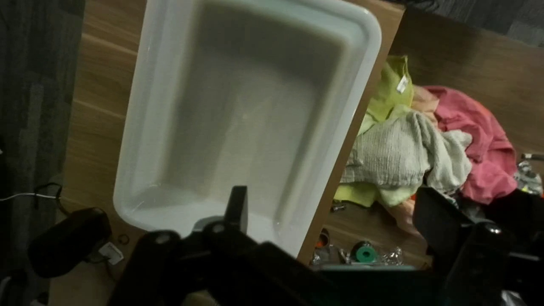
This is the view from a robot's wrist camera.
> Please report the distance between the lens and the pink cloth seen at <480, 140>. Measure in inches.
The depth is 26.3 in.
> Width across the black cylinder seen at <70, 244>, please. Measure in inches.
4.5 in
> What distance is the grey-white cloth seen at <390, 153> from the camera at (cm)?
Estimated at 65.2 cm.
